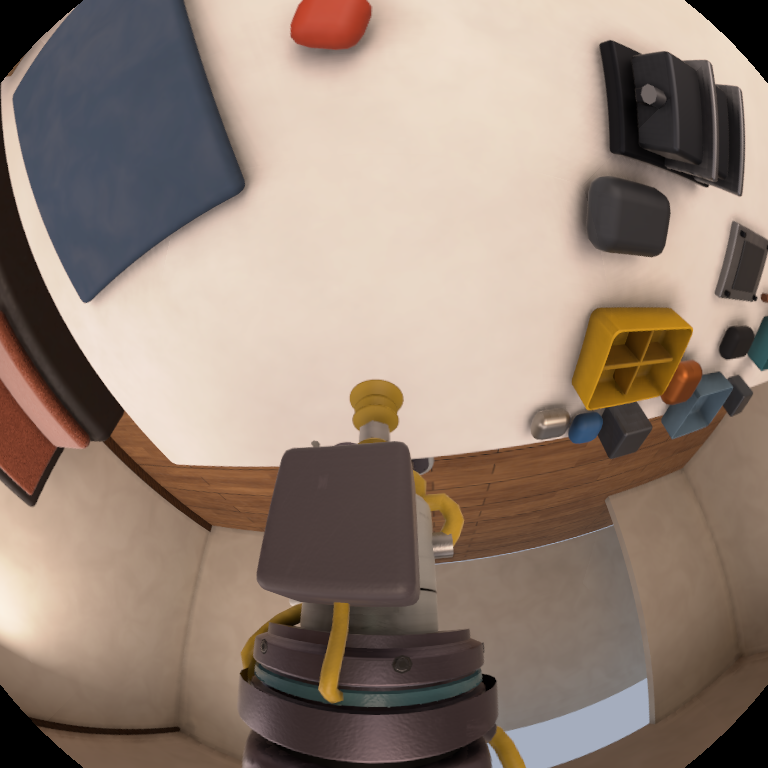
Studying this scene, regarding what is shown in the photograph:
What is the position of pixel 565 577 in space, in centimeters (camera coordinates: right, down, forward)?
(256.9, 273.8, 296.3)

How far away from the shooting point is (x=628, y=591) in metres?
2.427

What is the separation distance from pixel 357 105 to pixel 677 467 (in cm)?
425.3

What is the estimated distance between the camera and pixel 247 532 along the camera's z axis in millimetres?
2754

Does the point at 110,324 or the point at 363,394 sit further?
the point at 110,324

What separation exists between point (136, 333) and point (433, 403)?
0.337m

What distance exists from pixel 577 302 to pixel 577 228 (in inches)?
2.74

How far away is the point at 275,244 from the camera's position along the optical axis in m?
0.192

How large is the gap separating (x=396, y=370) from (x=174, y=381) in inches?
10.17

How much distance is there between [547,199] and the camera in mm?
163

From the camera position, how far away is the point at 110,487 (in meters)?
1.600

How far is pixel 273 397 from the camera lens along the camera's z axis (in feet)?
0.983

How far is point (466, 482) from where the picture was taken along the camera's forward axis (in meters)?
1.888

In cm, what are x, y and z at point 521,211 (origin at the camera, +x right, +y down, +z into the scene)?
(10.0, -12.5, 17.2)

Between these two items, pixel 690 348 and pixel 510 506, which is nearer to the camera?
pixel 690 348

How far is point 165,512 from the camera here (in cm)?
218.3

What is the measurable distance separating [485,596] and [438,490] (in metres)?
2.600

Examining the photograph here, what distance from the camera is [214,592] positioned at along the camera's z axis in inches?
86.63

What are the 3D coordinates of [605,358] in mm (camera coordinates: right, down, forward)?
(196, -23, 208)

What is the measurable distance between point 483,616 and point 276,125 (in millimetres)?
4471

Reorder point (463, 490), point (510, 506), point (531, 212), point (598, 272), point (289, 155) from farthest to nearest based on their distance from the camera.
point (510, 506) → point (463, 490) → point (598, 272) → point (531, 212) → point (289, 155)

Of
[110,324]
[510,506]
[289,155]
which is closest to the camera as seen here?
[289,155]
